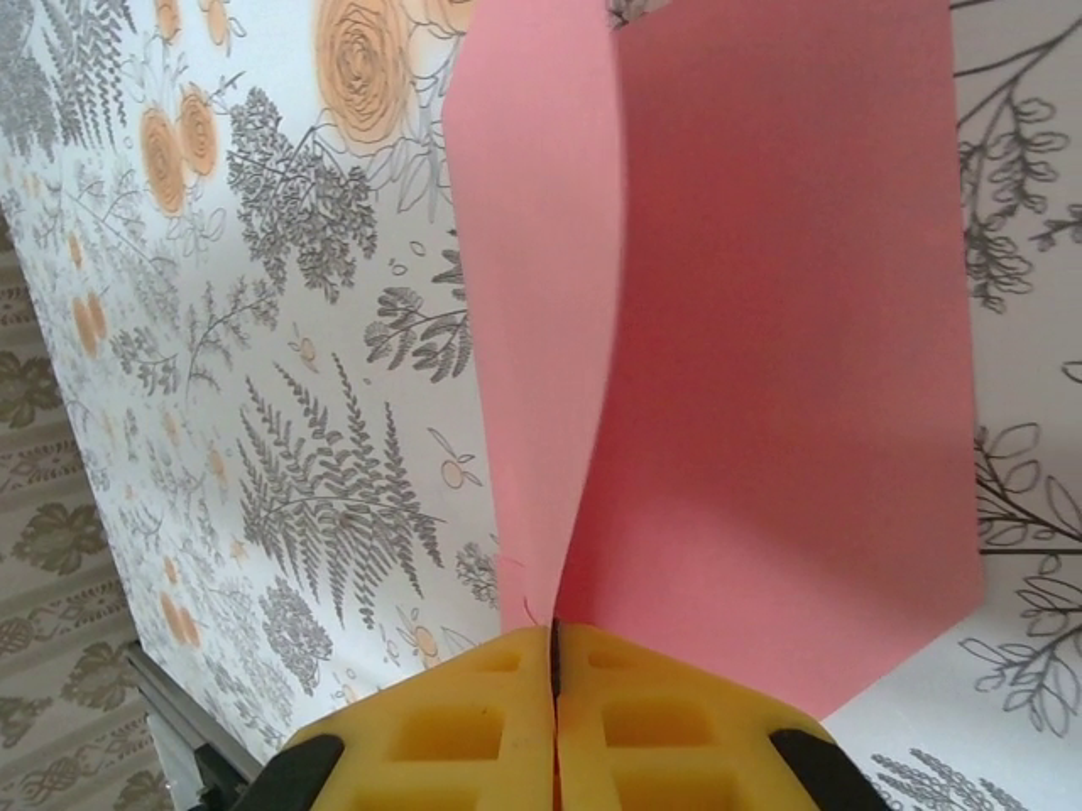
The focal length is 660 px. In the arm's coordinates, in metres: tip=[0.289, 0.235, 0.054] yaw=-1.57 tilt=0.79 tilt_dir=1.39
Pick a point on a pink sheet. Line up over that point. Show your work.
Pink sheet: pixel (775, 531)
Where the gripper would land: (703, 553)
Gap right in the picture ≈ 0.013 m
Gap up in the picture ≈ 0.009 m
Picture right, in the arm's axes = (cos(yaw), sin(yaw)) = (cos(-1.57), sin(-1.57)) = (0.001, -1.000)
Picture up, in the arm's axes = (-sin(yaw), cos(yaw)) = (1.000, 0.001)
Move = gap right · picture right + gap up · picture up = 0.013 · (0.001, -1.000) + 0.009 · (1.000, 0.001) = (0.009, -0.013) m
Target = tip + move = (0.289, 0.235) + (0.009, -0.013) = (0.298, 0.222) m
Length of the move = √(0.009² + (-0.013)²) = 0.016 m
Lined up before the move (within 0.02 m)? 0.016 < 0.02, so yes
